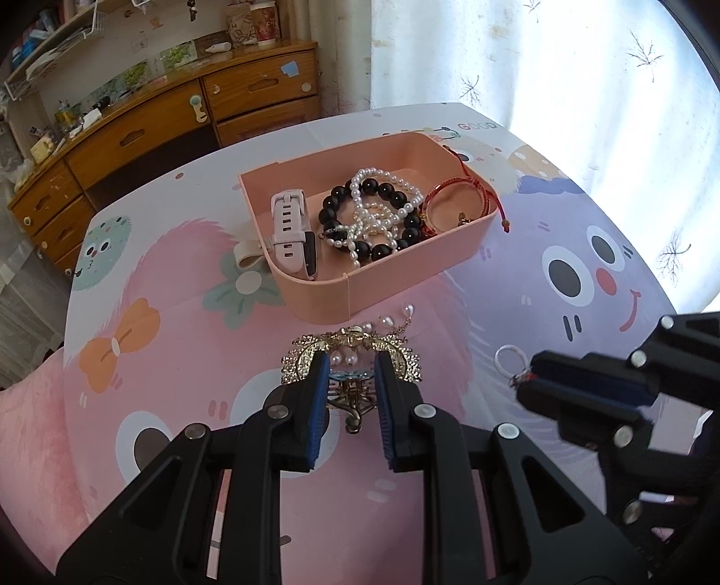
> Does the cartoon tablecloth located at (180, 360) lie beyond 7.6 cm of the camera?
Yes
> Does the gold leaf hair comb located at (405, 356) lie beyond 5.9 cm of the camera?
Yes
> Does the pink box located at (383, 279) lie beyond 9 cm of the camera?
Yes
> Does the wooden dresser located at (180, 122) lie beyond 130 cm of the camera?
No
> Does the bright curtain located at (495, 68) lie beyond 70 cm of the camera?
No
